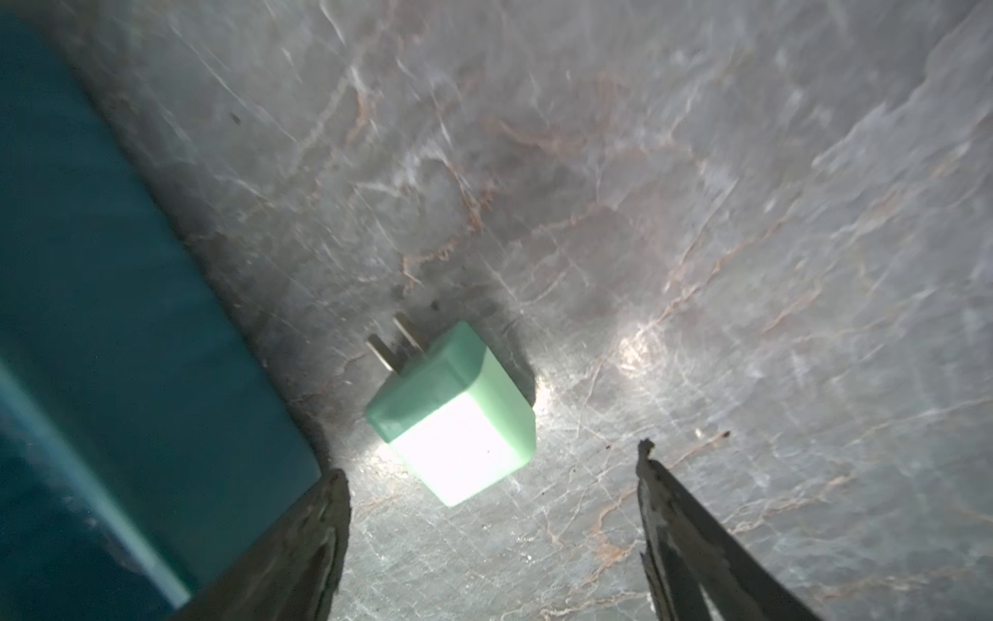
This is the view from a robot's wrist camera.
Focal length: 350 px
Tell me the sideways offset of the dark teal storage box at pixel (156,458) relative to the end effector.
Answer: About 88 mm left, I think.
